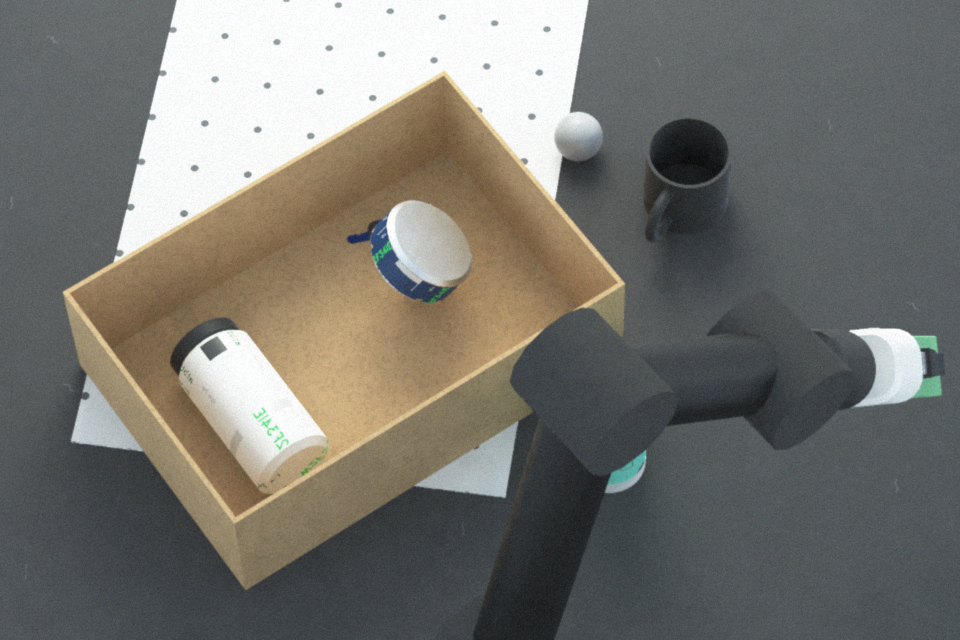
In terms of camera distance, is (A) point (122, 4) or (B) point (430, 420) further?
(A) point (122, 4)

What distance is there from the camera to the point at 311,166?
287.1 centimetres

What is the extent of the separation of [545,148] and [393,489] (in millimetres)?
368

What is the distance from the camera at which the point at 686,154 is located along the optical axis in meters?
2.968

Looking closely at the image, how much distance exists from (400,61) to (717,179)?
0.334m

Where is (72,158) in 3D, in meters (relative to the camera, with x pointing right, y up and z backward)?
(-0.359, 0.142, -2.999)

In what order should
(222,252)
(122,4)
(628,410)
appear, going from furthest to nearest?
(122,4) > (222,252) > (628,410)

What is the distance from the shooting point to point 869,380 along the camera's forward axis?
2554 mm

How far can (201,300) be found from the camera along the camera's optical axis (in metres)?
2.919

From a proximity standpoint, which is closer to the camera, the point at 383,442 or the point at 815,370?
the point at 815,370

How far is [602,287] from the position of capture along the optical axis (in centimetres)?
282.5

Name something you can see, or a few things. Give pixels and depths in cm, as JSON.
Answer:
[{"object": "ball", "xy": [578, 136], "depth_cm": 295.4}, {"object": "jar", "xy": [248, 404], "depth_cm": 278.8}]

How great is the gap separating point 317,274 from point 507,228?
0.170 meters

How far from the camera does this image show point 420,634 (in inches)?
108.69

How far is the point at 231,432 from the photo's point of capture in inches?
109.94

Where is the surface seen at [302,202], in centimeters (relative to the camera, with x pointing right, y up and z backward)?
(-15.2, 10.0, -290.7)

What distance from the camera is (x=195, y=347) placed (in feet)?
9.263

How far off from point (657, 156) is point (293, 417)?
1.355 feet
